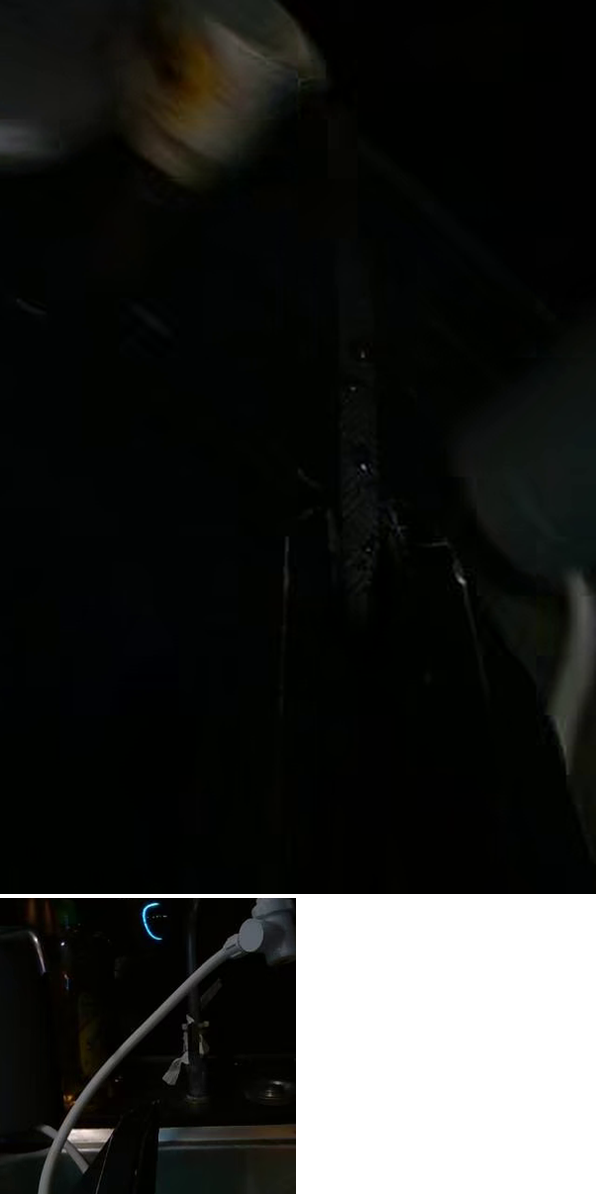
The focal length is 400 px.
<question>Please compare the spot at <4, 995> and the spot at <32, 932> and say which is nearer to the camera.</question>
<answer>the spot at <32, 932></answer>
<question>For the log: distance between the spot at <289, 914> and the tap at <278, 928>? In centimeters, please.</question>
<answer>2.1 centimetres</answer>
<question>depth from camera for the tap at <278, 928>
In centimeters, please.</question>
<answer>33.8 centimetres</answer>
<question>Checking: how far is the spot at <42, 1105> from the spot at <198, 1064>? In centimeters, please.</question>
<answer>20.1 centimetres</answer>
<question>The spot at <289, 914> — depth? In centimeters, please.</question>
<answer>34.5 centimetres</answer>
